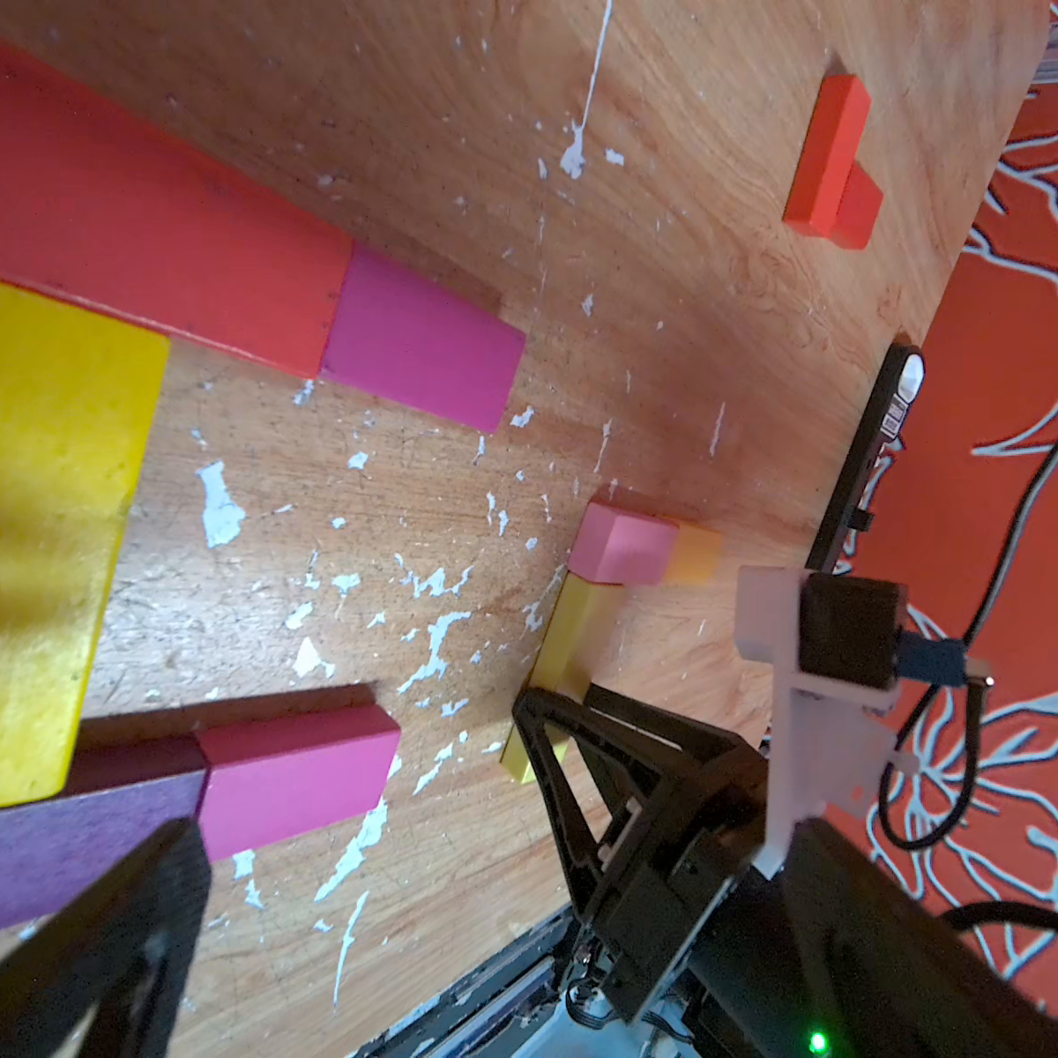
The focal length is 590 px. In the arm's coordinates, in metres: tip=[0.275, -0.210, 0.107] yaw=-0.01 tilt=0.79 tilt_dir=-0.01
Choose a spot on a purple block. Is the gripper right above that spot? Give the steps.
Purple block: pixel (415, 346)
Spot straight below the gripper: (244, 606)
Offset right in the image ~ 0.046 m
Offset up in the image ~ 0.056 m
Image right, in the arm's axes = (cos(yaw), sin(yaw)) = (cos(-0.01), sin(-0.01)) = (1.000, -0.010)
Image up, in the arm's axes = (-sin(yaw), cos(yaw)) = (0.010, 1.000)
Move = offset right * image right + offset up * image up = 0.046 * (1.000, -0.010) + 0.056 * (0.010, 1.000) = (0.047, 0.056) m
Target = tip + move = (0.275, -0.210) + (0.047, 0.056) = (0.322, -0.154) m
Length of the move = sqrt(0.047**2 + 0.056**2) = 0.073 m
Lined up (within 0.02 m)? 0.073 >= 0.02, so no
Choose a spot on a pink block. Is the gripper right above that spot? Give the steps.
Pink block: pixel (298, 773)
Spot straight below the gripper: (244, 606)
Offset right in the image ~ -0.001 m
Offset up in the image ~ -0.045 m
Image right, in the arm's axes = (cos(yaw), sin(yaw)) = (cos(-0.01), sin(-0.01)) = (1.000, -0.010)
Image up, in the arm's axes = (-sin(yaw), cos(yaw)) = (0.010, 1.000)
Move = offset right * image right + offset up * image up = -0.001 * (1.000, -0.010) + (-0.045) * (0.010, 1.000) = (-0.001, -0.045) m
Target = tip + move = (0.275, -0.210) + (-0.001, -0.045) = (0.274, -0.255) m
Length of the move = sqrt((-0.001)**2 + (-0.045)**2) = 0.045 m
Lined up (within 0.02 m)? 0.045 >= 0.02, so no
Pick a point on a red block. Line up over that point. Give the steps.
Red block: pixel (98, 214)
Spot straight below the gripper: (244, 606)
Offset right in the image ~ -0.014 m
Offset up in the image ~ 0.085 m
Image right, in the arm's axes = (cos(yaw), sin(yaw)) = (cos(-0.01), sin(-0.01)) = (1.000, -0.010)
Image up, in the arm's axes = (-sin(yaw), cos(yaw)) = (0.010, 1.000)
Move = offset right * image right + offset up * image up = -0.014 * (1.000, -0.010) + 0.085 * (0.010, 1.000) = (-0.013, 0.085) m
Target = tip + move = (0.275, -0.210) + (-0.013, 0.085) = (0.262, -0.125) m
Length of the move = sqrt((-0.013)**2 + 0.085**2) = 0.086 m
Lined up to begin with (within 0.02 m)? 0.086 >= 0.02, so no
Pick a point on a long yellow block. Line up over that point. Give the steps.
Long yellow block: pixel (45, 383)
Spot straight below the gripper: (244, 606)
Offset right in the image ~ -0.028 m
Offset up in the image ~ 0.062 m
Image right, in the arm's axes = (cos(yaw), sin(yaw)) = (cos(-0.01), sin(-0.01)) = (1.000, -0.010)
Image up, in the arm's axes = (-sin(yaw), cos(yaw)) = (0.010, 1.000)
Move = offset right * image right + offset up * image up = -0.028 * (1.000, -0.010) + 0.062 * (0.010, 1.000) = (-0.027, 0.062) m
Target = tip + move = (0.275, -0.210) + (-0.027, 0.062) = (0.248, -0.148) m
Length of the move = sqrt((-0.027)**2 + 0.062**2) = 0.068 m
Lined up to begin with (within 0.02 m)? 0.068 >= 0.02, so no
